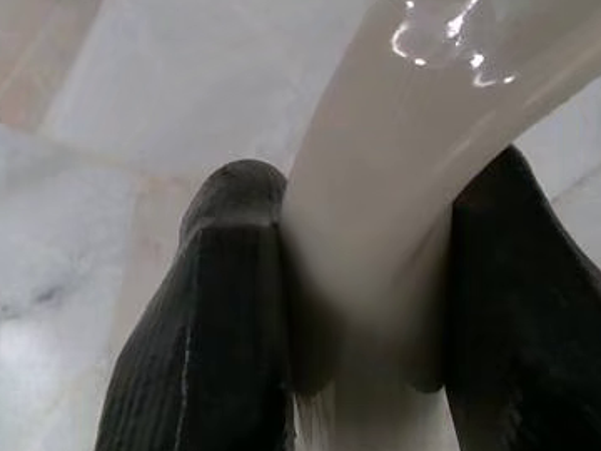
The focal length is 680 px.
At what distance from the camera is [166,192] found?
715 mm

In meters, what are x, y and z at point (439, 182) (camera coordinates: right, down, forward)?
(0.013, -0.004, 0.062)

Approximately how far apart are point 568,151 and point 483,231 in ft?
2.355

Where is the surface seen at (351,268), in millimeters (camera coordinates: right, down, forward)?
(5, 4, 67)

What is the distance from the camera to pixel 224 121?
73.0 centimetres

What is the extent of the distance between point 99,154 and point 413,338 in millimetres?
698

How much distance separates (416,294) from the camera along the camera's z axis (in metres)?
0.069

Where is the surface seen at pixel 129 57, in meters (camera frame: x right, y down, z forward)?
(-0.194, -0.190, 0.746)

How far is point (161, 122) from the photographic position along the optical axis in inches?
28.77

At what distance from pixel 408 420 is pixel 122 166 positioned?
67.5cm

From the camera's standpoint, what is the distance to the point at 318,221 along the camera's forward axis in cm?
6.7

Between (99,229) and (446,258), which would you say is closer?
(446,258)

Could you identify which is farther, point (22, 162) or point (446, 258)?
point (22, 162)

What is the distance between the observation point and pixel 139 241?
0.706m

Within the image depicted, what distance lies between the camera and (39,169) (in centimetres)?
72.3

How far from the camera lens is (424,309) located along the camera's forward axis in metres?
0.071

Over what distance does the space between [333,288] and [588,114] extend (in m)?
0.741

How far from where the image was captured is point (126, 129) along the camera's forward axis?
730 millimetres

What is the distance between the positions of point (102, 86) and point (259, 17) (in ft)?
0.635
